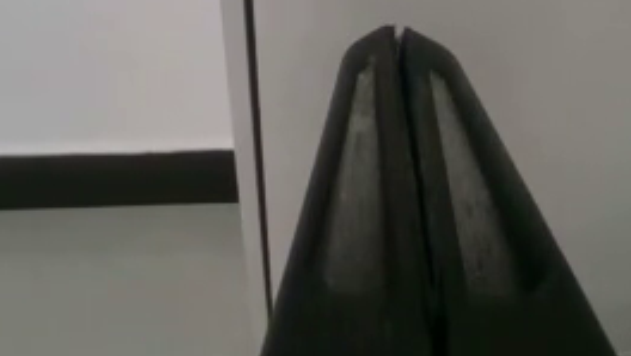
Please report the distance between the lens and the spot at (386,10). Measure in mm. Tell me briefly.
I'd say 274 millimetres.
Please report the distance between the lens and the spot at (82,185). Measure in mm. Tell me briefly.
I'd say 720 millimetres.
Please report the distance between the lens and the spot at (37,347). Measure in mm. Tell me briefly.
I'd say 661 millimetres.
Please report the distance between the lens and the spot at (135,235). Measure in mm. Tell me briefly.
I'd say 725 millimetres.
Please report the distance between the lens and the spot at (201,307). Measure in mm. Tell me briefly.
I'd say 684 millimetres.
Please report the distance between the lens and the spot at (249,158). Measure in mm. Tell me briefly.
I'd say 322 millimetres.
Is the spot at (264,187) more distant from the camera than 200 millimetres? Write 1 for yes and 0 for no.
1
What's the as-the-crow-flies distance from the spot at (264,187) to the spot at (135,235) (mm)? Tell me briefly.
About 414 millimetres, straight-line.
